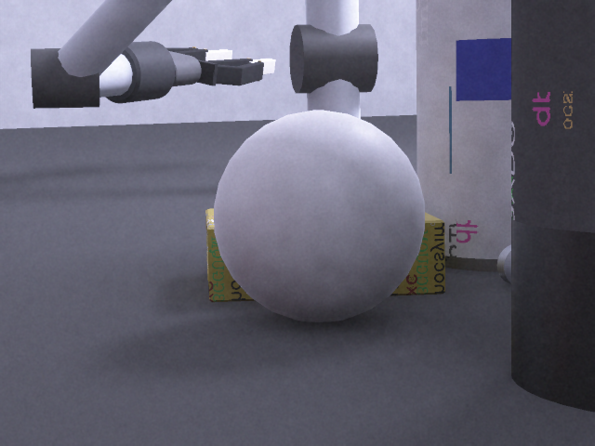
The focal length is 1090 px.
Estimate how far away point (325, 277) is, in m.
0.319
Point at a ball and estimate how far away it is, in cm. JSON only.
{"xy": [319, 216], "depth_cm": 31.3}
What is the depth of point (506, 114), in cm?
42.8
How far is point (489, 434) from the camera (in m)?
0.228
